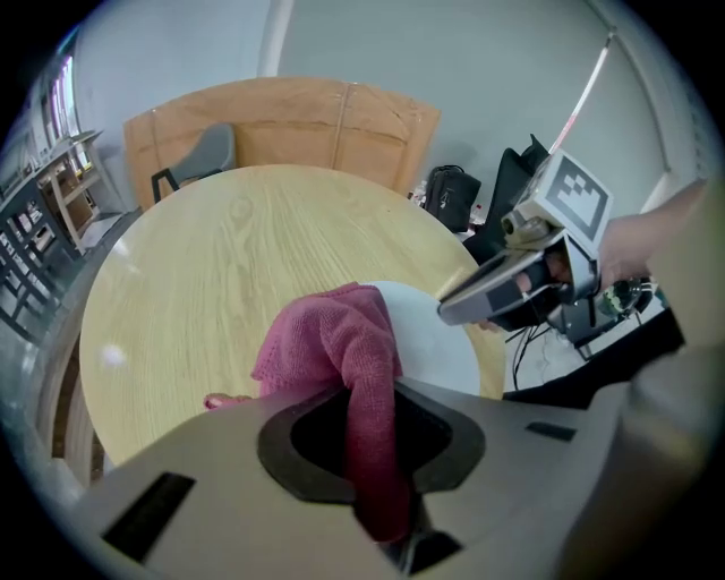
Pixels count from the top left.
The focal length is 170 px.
Say the depth of pixel (389,301). Answer in a sentence.
The camera's distance to pixel (389,301) comes out to 16.7 cm.
So how far is pixel (329,223) from the pink cloth located at (335,340)? Answer in a sentence.
The actual distance between pixel (329,223) and the pink cloth located at (335,340) is close to 19.3 cm.
Pixel (346,318) further away than pixel (452,204)?
nope
What depth would a depth sensor at the camera report for the pink cloth located at (335,340)? Answer in a sentence.
From where the picture was taken, the pink cloth located at (335,340) is about 9.2 cm away.
Estimate how far from the lens pixel (329,223) is. Answer in a sentence.
Pixel (329,223) has a depth from the camera of 23.5 cm.
What is the distance between the camera and pixel (341,229)? Answer in a sentence.
Pixel (341,229) appears at a camera distance of 23.4 cm.
